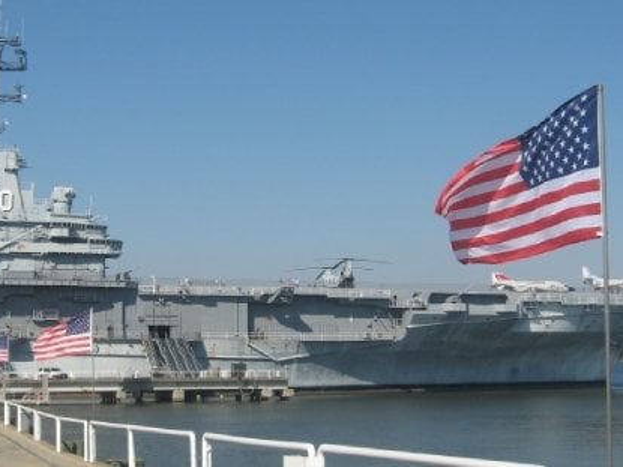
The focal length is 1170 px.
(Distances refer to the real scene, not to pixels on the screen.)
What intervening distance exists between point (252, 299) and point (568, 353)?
17.1 m

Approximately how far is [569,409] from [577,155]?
40.1 meters

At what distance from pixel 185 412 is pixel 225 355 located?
954 cm

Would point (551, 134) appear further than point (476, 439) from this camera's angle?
No

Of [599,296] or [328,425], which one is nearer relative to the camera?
[328,425]

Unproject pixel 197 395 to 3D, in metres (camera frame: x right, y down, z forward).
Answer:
(-5.58, 7.93, 56.88)

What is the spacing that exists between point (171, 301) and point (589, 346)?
871 inches

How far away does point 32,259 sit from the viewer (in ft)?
191

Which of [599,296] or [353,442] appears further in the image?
[599,296]

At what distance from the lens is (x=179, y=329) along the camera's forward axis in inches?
2297

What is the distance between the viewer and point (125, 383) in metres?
54.5

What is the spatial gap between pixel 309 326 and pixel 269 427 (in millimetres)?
18994

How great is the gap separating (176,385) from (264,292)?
273 inches

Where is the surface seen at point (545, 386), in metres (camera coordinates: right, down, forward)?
(12.57, 8.22, 63.05)

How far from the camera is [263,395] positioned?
5617 centimetres

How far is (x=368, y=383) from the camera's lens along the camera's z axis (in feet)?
196

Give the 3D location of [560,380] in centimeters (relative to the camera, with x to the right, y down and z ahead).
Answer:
(1336, 790, 6305)

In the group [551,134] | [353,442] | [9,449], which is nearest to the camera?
[551,134]

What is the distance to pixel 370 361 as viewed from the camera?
5915cm

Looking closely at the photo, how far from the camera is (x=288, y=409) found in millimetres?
49869

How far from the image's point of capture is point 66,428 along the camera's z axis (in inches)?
1591

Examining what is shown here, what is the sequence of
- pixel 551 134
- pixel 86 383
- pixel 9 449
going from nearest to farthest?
pixel 551 134
pixel 9 449
pixel 86 383

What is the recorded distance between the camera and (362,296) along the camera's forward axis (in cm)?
5974
